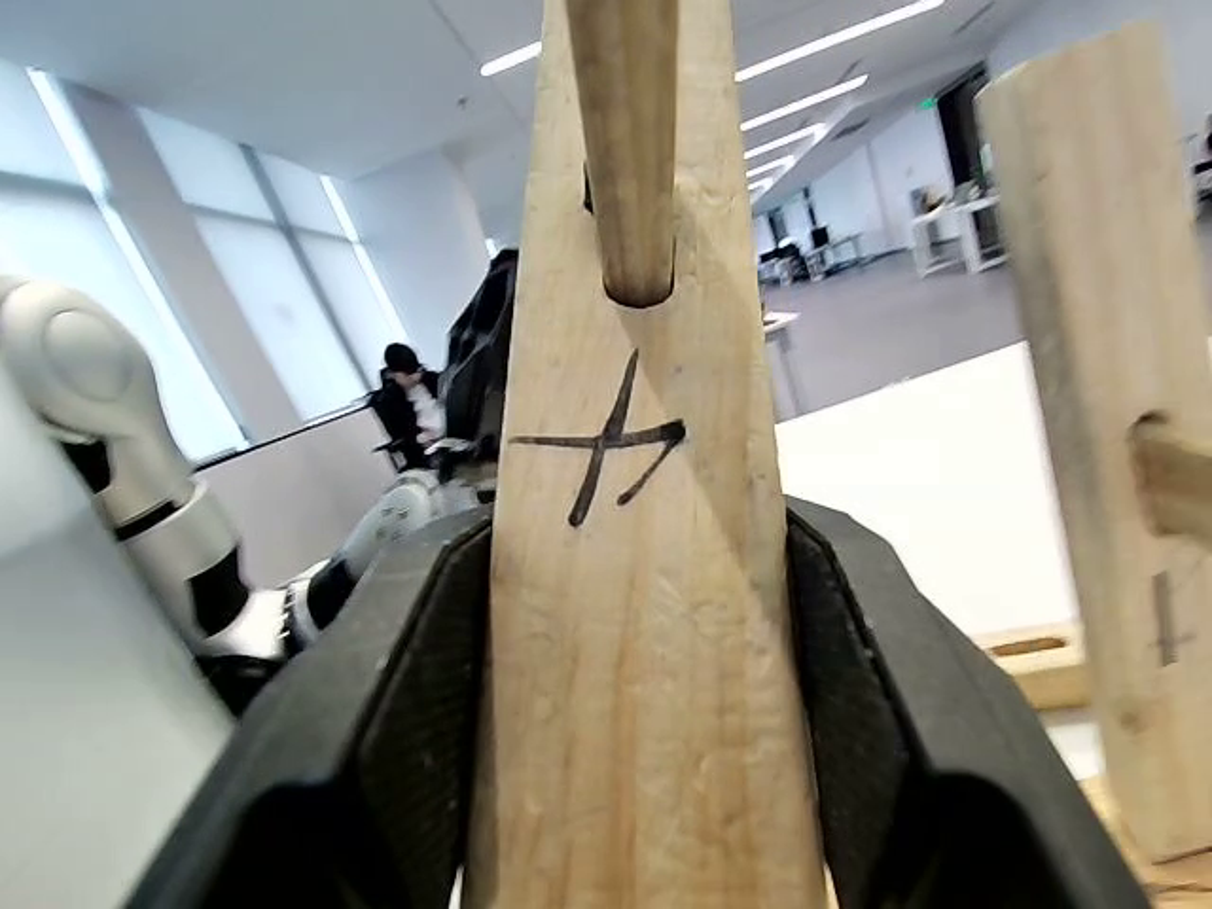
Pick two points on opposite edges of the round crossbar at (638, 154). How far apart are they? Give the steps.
Real span ≈ 1.1 cm
Edges: (586, 154), (675, 154)
Span in the image = 675 − 586 = 89 px
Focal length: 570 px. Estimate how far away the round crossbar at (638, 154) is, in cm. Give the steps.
Depth = focal length × real span / span in the image = 570 × 1.1 / 89 = 7.0 cm
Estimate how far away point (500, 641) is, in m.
0.08
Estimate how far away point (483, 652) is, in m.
0.08
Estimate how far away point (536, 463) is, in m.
0.08
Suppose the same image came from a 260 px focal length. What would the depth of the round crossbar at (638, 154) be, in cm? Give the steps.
Depth = focal length × real span / span in the image = 260 × 1.1 / 89 = 3.2 cm
